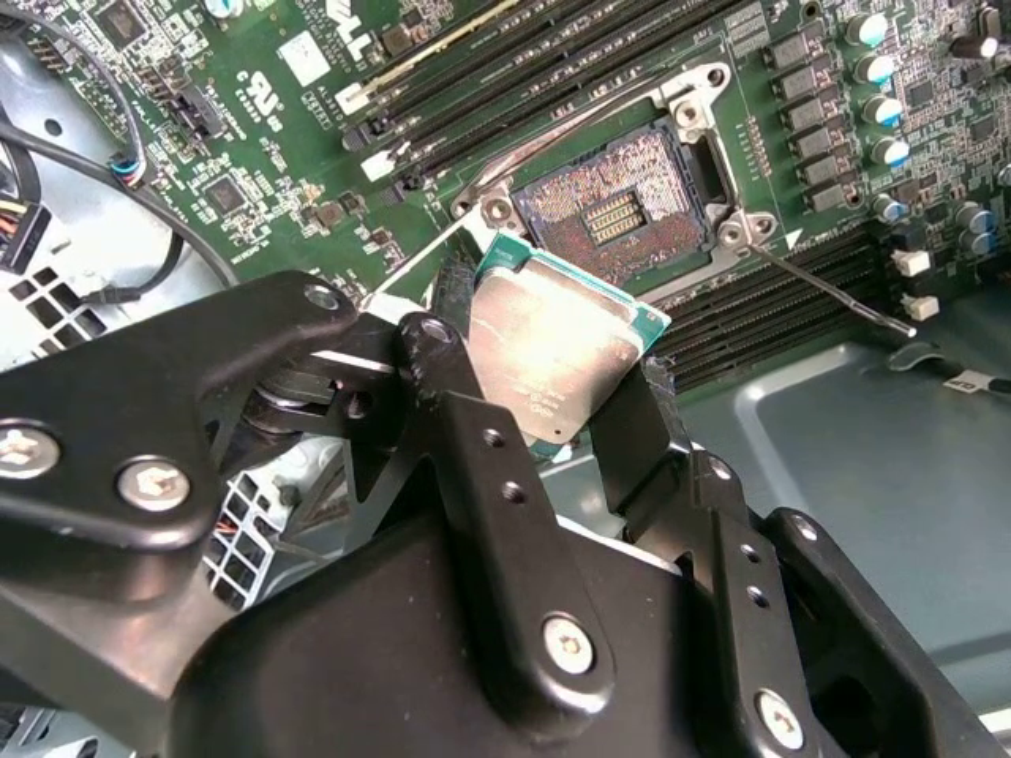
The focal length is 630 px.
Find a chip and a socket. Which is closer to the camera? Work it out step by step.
Chip: at (553, 356), depth ≈ 14.8 cm
Socket: at (618, 221), depth ≈ 22.5 cm
Compare the depths: 14.8 < 22.5
Closer: chip
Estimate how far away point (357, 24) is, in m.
0.20
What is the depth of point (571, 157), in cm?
21.4
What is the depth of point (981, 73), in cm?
19.9
